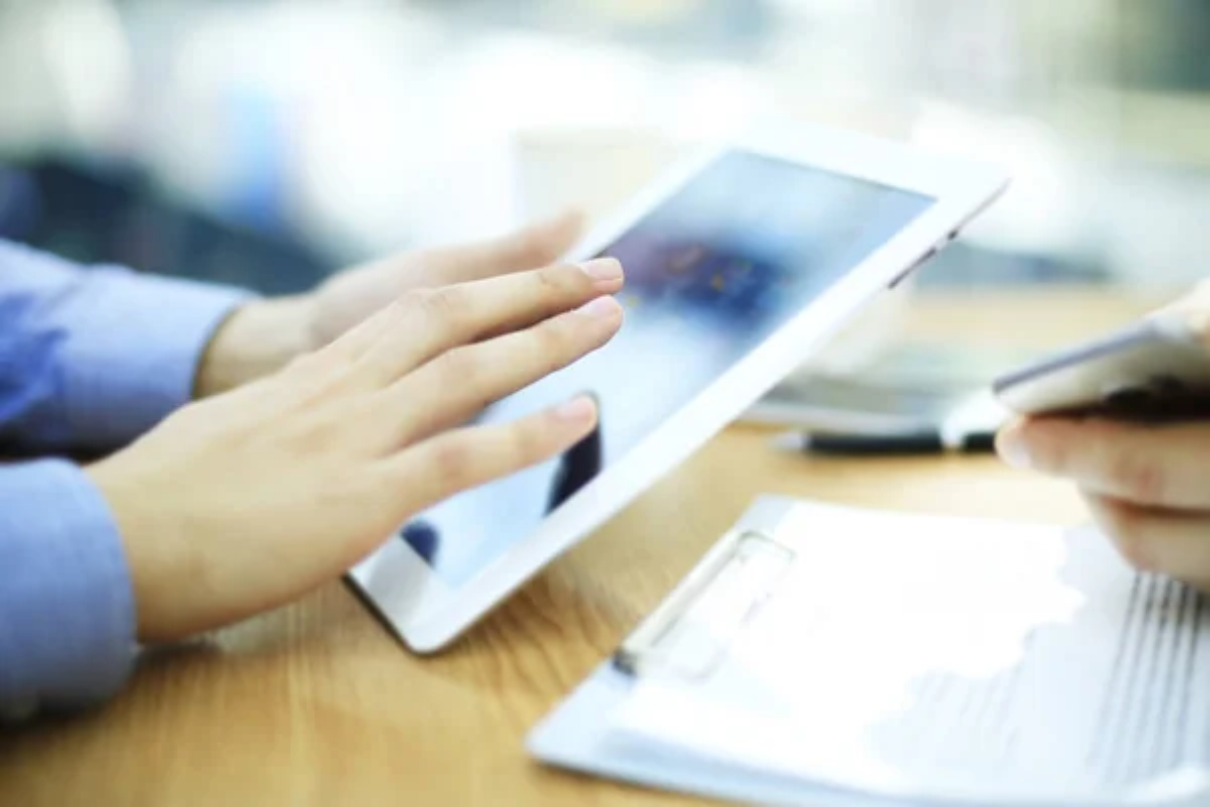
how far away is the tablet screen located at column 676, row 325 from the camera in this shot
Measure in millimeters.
679 millimeters

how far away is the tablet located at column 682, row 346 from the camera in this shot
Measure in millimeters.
667 millimeters

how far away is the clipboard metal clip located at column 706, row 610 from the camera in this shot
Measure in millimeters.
602 millimeters

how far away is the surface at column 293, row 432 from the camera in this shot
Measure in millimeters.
619 millimeters

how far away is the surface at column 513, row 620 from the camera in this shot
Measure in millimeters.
622 millimeters

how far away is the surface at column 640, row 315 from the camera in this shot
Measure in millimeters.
691 millimeters

